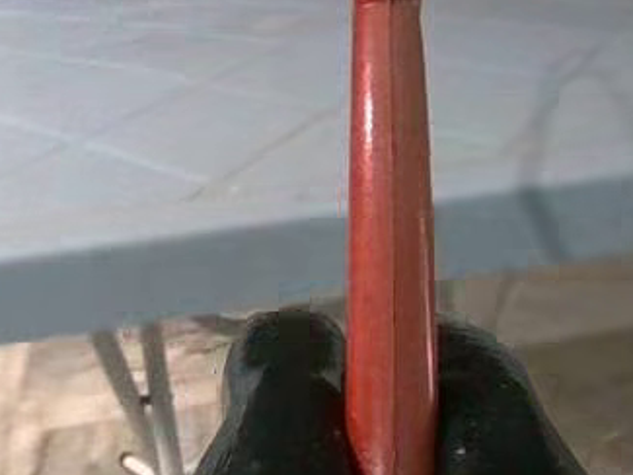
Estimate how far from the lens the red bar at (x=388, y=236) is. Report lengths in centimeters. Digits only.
7.6

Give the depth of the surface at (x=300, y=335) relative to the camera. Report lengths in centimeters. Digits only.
8.0

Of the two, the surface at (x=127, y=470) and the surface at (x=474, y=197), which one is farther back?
surface at (x=127, y=470)

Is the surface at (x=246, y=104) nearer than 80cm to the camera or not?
Yes.

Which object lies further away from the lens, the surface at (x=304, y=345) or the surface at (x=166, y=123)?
surface at (x=166, y=123)

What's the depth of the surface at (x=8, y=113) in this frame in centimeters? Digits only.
49.8

